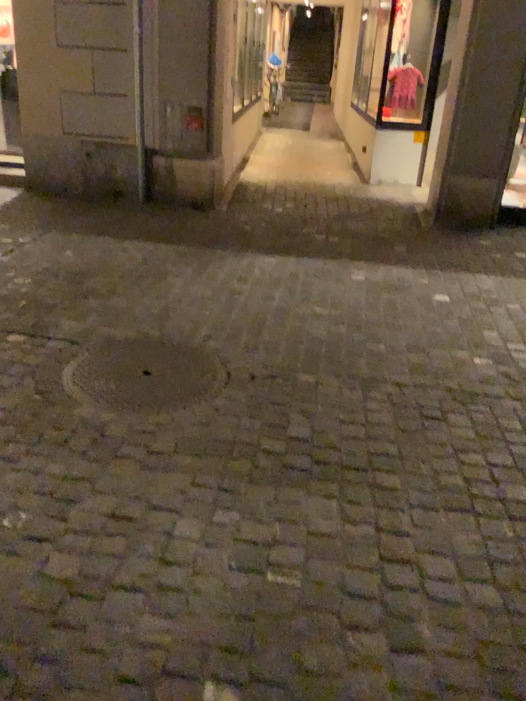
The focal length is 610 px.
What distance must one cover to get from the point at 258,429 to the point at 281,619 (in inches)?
35.9

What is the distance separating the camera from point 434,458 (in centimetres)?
228

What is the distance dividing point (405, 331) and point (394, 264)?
3.97ft

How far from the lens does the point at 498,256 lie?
4.79 meters

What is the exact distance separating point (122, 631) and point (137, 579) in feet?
0.55

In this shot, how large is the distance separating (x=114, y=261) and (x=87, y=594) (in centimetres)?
287

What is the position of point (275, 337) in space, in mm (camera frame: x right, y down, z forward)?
(67, -71, 3207)

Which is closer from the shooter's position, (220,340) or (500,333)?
(220,340)

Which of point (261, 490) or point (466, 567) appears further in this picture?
point (261, 490)

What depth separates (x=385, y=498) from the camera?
2.03 metres

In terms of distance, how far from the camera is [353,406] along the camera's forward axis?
260 centimetres

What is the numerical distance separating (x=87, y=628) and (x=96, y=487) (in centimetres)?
56

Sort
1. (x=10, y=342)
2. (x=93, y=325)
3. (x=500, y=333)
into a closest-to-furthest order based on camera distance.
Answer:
(x=10, y=342) → (x=93, y=325) → (x=500, y=333)

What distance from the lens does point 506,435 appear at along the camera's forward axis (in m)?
2.48

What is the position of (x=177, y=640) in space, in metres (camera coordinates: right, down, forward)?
(-0.20, 0.69, 1.46)

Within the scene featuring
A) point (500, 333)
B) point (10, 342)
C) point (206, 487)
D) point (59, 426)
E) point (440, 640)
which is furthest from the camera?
point (500, 333)

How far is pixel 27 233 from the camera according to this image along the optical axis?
4.58m

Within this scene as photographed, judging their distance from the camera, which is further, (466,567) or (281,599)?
(466,567)

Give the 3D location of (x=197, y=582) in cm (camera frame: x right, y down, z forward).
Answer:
(-17, 62, 163)

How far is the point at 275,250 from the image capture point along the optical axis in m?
4.56

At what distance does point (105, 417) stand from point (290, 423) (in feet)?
2.37

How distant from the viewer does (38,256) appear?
13.5 ft

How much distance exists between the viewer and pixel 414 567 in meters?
1.75
